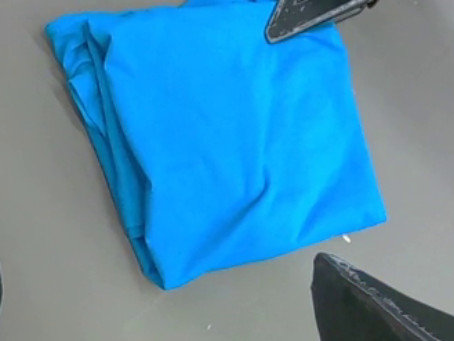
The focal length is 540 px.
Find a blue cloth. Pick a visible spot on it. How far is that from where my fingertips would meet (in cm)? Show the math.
Where the fingertips would meet: at (154, 269), depth ≈ 14.9 cm
Blue cloth: at (228, 140), depth ≈ 40.9 cm
Ahead = object depth − fingertip depth = 40.9 − 14.9 = 26.0 cm
Right of the fingertips ≈ 5.8 cm
Down from the fingertips ≈ -6.4 cm
Total distance = √(ahead² + right² + down²) = √(26.0² + 5.8² + (-6.4)²) = 27.4 cm
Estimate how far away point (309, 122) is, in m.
0.430
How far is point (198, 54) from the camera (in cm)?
40.9
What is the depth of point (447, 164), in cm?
49.4
